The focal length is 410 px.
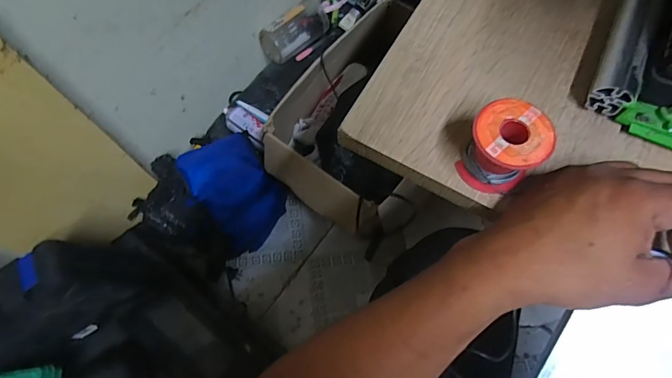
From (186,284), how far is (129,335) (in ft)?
0.55

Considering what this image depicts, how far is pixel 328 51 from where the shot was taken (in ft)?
2.84

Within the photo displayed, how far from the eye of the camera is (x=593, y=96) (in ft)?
1.10

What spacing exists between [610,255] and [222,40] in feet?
2.93

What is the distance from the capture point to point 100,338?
0.86 metres

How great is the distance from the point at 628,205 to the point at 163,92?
873mm

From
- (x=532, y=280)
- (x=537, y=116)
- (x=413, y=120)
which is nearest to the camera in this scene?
(x=532, y=280)

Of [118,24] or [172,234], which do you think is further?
[172,234]

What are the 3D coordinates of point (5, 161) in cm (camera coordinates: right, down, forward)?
(-52.5, -4.4, 61.8)

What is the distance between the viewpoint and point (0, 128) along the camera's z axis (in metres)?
0.58

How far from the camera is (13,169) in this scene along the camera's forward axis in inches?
25.26

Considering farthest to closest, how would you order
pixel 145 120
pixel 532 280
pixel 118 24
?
1. pixel 145 120
2. pixel 118 24
3. pixel 532 280

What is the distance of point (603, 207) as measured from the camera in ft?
0.82

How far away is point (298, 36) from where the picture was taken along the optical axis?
1136mm

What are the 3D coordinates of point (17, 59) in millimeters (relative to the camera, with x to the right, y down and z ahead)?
(-435, -176, 527)

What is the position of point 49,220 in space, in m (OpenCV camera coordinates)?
(-0.556, 0.060, 0.768)

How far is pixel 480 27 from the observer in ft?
1.27

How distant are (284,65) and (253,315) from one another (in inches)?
25.91

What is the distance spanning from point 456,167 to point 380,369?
16.4 centimetres

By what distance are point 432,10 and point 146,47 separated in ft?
1.98

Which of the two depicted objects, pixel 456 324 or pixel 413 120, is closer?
pixel 456 324

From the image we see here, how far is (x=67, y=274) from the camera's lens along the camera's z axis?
2.028 feet

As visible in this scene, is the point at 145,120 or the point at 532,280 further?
the point at 145,120
